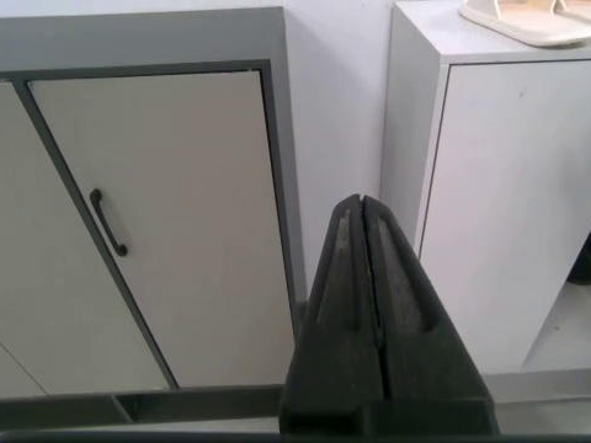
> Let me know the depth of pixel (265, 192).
Pixel (265, 192) sits about 17.5 in away.
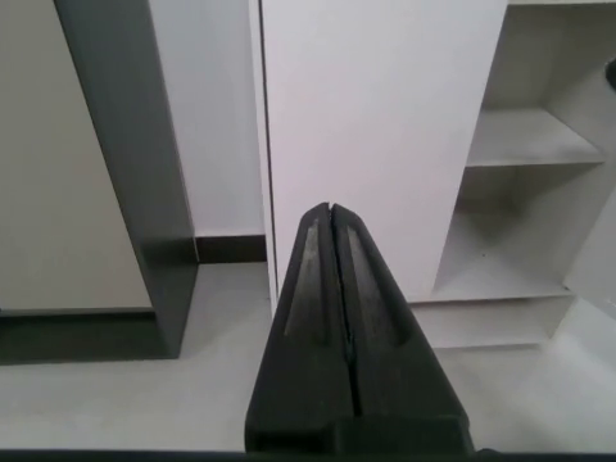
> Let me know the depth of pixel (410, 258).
Pixel (410, 258) sits about 21.3 in away.
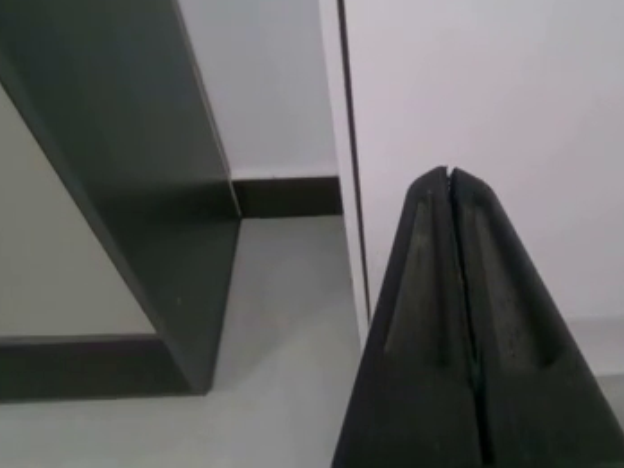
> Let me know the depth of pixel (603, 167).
Pixel (603, 167) sits about 13.0 in away.
